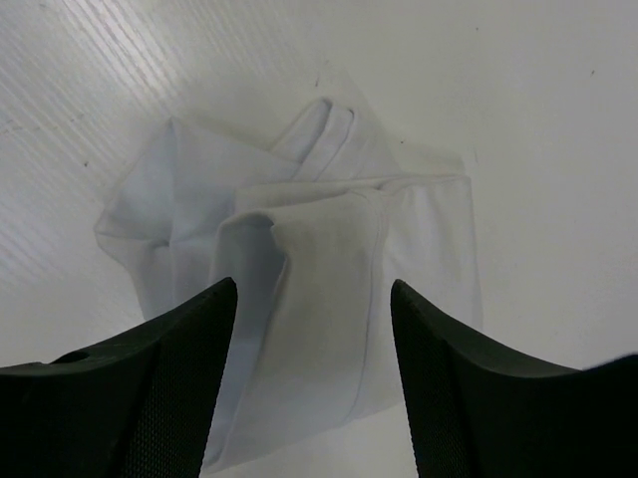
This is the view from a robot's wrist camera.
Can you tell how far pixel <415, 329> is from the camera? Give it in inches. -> Around 4.2 in
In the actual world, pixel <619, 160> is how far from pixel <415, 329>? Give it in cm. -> Around 30.9 cm
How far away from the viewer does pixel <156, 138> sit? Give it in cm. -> Around 19.7 cm
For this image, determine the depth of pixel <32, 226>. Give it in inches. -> Around 7.5 in
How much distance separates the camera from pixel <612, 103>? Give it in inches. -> Around 11.6 in
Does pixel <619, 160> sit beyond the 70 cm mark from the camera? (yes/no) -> No
